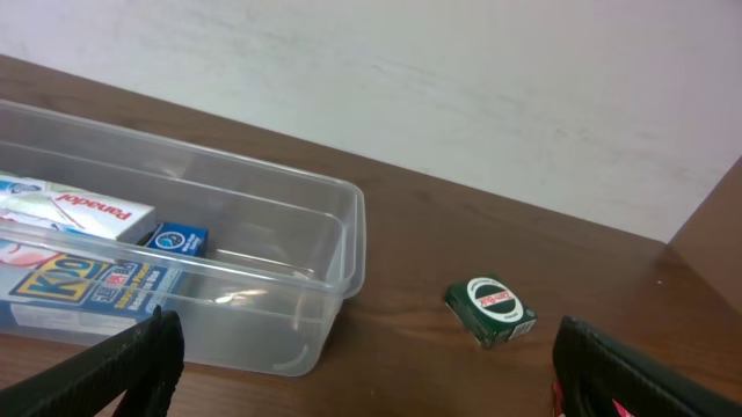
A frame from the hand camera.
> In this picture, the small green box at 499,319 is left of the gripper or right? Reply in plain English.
Right!
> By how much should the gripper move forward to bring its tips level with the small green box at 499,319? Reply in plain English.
Still 7.5 in.
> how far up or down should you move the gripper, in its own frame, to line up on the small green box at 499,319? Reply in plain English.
Move the gripper 6.2 in down.
